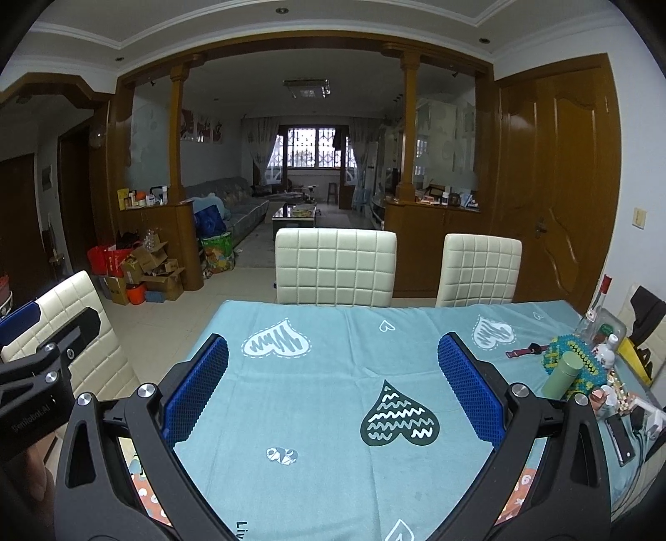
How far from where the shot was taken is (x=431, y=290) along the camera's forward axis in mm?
2288

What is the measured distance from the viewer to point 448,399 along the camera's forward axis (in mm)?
436

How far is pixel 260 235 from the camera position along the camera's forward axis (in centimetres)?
393.0

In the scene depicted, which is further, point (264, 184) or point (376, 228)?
point (264, 184)

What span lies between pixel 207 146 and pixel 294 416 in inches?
183.18

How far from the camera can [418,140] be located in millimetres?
2256

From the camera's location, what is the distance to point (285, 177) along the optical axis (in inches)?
196.54

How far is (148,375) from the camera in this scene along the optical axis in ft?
4.04

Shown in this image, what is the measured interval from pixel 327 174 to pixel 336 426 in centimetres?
514.0

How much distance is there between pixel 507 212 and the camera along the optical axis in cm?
171.5

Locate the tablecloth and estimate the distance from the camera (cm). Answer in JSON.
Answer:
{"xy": [333, 416], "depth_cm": 41.1}

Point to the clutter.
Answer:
[587, 368]

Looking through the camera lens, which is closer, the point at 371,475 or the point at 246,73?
the point at 371,475

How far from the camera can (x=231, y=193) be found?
14.902ft

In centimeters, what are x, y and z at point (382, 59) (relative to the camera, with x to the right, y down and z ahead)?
(58.8, -244.9, 225.7)

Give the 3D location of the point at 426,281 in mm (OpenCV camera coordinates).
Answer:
(858, 136, 2251)

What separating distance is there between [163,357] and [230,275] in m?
1.32

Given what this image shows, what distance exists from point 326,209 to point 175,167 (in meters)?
3.62

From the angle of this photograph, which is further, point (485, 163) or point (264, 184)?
point (264, 184)
